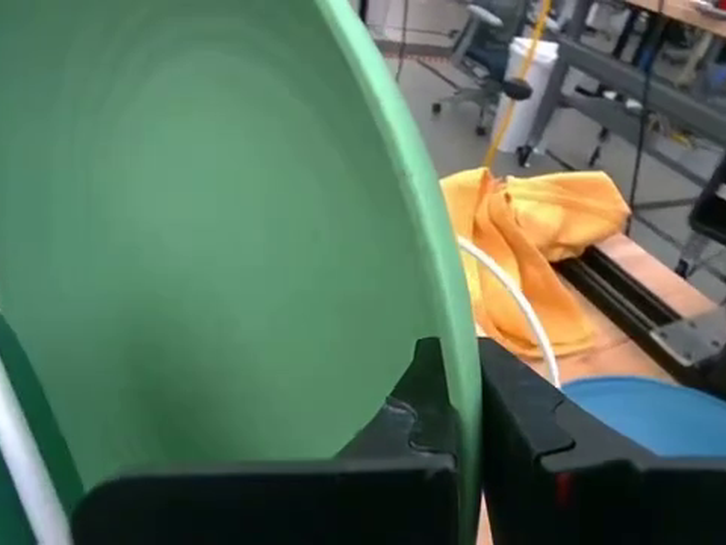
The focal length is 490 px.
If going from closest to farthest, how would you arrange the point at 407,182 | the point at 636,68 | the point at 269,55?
the point at 407,182 → the point at 269,55 → the point at 636,68

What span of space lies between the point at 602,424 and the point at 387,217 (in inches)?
2.59

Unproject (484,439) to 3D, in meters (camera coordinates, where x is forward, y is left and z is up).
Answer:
(0.080, -0.020, -0.028)

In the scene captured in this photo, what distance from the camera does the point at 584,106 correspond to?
2.513m

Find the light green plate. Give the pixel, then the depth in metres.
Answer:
(198,241), 0.164 metres

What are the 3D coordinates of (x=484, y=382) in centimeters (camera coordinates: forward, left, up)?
(8.0, -2.1, -1.8)

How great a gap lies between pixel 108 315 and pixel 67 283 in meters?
0.019

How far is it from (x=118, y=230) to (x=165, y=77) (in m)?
0.060

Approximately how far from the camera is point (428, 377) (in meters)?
0.080

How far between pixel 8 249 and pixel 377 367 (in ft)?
0.500

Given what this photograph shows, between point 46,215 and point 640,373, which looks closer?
point 46,215

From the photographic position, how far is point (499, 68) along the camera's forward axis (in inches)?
112.31

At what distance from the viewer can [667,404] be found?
0.426 m

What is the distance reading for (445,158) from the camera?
2.717 metres

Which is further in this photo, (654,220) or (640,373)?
(654,220)

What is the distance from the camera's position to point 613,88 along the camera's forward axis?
7.298 ft

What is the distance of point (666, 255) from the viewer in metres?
2.260

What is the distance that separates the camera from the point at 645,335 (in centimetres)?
50.9
